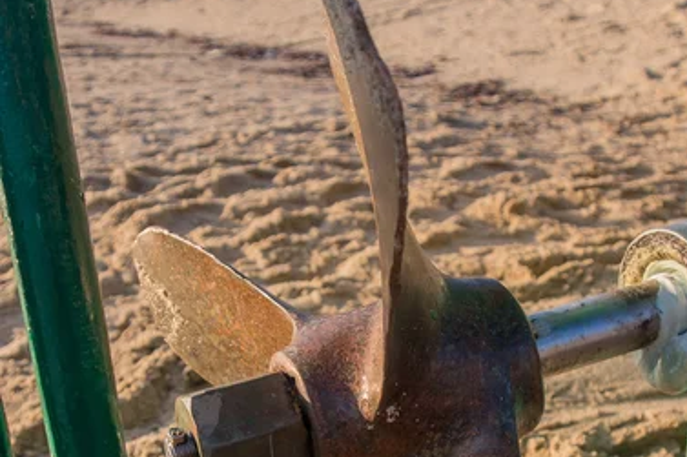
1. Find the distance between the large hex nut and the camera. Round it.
~79 cm.
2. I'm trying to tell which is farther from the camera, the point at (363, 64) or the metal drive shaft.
The metal drive shaft.
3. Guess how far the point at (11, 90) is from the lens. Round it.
~74 cm.
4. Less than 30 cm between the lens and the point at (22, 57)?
No.
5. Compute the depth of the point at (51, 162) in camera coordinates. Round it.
~75 cm.
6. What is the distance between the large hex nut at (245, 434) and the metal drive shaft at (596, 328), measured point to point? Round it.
~21 cm.
